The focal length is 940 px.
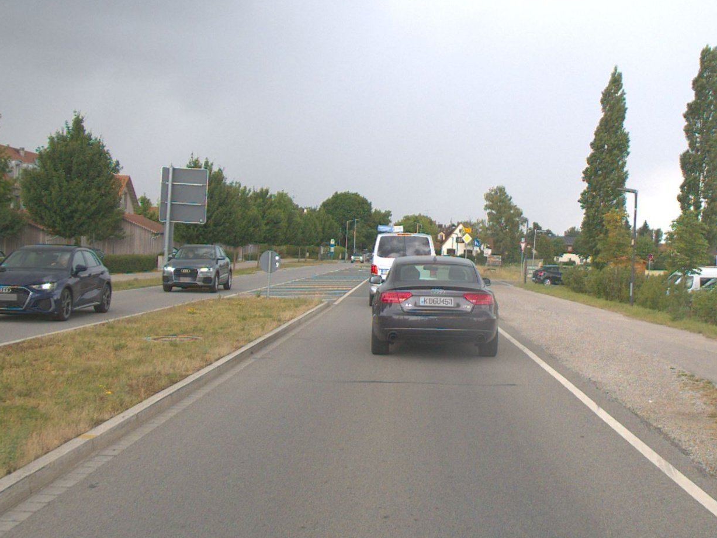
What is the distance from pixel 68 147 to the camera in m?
40.3

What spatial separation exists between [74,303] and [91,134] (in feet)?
75.1

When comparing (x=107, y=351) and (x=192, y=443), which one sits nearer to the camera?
(x=192, y=443)

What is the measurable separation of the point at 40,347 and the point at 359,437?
7.16 m

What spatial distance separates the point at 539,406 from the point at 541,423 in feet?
3.25

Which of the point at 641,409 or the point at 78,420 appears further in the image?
the point at 641,409

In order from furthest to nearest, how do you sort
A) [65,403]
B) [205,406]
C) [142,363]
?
[142,363]
[205,406]
[65,403]

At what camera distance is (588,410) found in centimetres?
909

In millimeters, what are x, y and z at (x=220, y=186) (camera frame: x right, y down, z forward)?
(-9190, -5273, 63324)

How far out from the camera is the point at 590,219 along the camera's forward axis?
69.4 meters

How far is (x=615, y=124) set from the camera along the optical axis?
68759 mm

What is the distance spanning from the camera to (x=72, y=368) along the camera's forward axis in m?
10.9

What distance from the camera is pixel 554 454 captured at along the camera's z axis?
717 centimetres

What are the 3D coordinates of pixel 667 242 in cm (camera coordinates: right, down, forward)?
(1394, -112, 4211)

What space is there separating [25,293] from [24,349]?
20.0ft

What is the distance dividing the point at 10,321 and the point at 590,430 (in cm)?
1382

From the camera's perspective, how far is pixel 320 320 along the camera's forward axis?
20264 mm

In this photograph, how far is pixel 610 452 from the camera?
7193mm

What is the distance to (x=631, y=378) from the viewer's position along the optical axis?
12.3m

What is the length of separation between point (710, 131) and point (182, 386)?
2595 inches

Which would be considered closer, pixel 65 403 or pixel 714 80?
pixel 65 403

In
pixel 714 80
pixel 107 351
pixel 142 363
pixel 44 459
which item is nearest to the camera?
pixel 44 459

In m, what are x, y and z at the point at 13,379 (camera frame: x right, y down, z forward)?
(-3.53, 1.07, 9.85)
